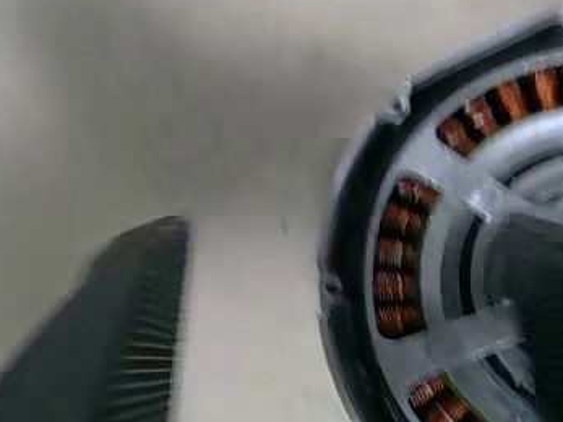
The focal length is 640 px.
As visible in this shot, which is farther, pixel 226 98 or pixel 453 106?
pixel 226 98

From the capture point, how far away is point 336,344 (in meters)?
0.11

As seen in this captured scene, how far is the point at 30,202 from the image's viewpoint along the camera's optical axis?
0.508ft

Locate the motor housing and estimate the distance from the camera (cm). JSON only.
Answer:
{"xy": [464, 341], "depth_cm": 10.0}

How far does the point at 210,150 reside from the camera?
14.6 centimetres

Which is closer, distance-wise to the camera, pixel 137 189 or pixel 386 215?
pixel 386 215

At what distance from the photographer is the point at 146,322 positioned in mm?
76

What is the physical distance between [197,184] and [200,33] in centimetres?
3.6

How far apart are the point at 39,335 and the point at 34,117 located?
10.2 cm

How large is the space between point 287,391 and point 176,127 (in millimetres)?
64

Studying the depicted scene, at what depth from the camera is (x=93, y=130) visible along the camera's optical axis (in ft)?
0.50

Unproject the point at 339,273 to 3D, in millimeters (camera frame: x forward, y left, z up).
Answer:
(108, -10, -10)

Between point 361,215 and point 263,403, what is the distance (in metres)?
0.05

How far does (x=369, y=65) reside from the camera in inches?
5.52

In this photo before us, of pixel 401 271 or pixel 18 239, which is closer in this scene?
pixel 401 271

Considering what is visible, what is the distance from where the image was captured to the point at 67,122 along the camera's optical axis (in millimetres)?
155

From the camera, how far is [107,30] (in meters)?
0.15

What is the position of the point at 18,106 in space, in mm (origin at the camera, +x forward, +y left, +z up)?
(158, 66, 26)
